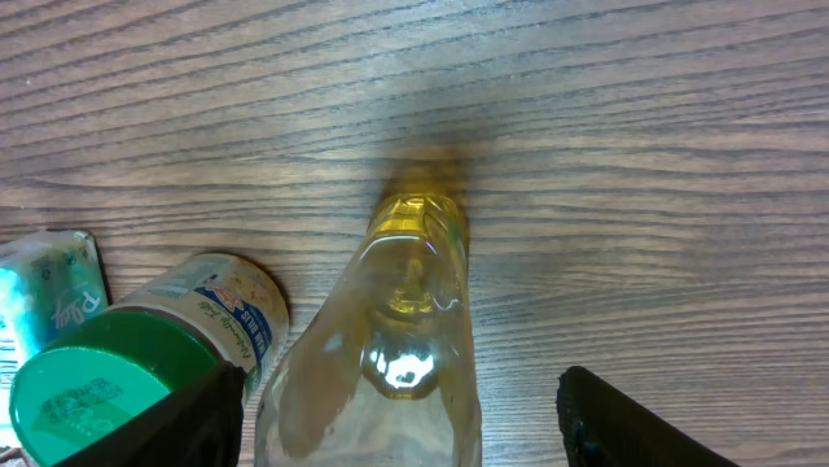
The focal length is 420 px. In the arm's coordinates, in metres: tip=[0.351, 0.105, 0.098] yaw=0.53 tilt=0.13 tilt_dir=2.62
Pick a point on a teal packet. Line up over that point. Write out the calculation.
Teal packet: at (53, 292)
Spot straight below the gripper: (426, 236)
Offset right in the picture ≈ -0.165 m
Offset up in the picture ≈ -0.022 m
Picture right, in the arm's axes = (cos(yaw), sin(yaw)) = (cos(0.53), sin(0.53)) = (0.863, 0.506)
Picture up, in the arm's axes = (-sin(yaw), cos(yaw)) = (-0.506, 0.863)
Move = offset right * picture right + offset up * picture up = -0.165 * (0.863, 0.506) + (-0.022) * (-0.506, 0.863) = (-0.131, -0.102) m
New position = tip + move = (0.351, 0.105) + (-0.131, -0.102) = (0.220, 0.003) m
Distance to move = sqrt((-0.131)^2 + (-0.102)^2) = 0.166 m
Lined up before moving (within 0.02 m)? 0.166 >= 0.02, so no
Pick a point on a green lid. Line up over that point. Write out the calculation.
Green lid: at (131, 357)
Spot straight below the gripper: (426, 236)
Offset right in the picture ≈ -0.089 m
Offset up in the picture ≈ -0.015 m
Picture right, in the arm's axes = (cos(yaw), sin(yaw)) = (cos(0.53), sin(0.53)) = (0.863, 0.506)
Picture up, in the arm's axes = (-sin(yaw), cos(yaw)) = (-0.506, 0.863)
Move = offset right * picture right + offset up * picture up = -0.089 * (0.863, 0.506) + (-0.015) * (-0.506, 0.863) = (-0.069, -0.058) m
New position = tip + move = (0.351, 0.105) + (-0.069, -0.058) = (0.282, 0.047) m
Distance to move = sqrt((-0.069)^2 + (-0.058)^2) = 0.090 m
Lined up before moving (within 0.02 m)? 0.090 >= 0.02, so no
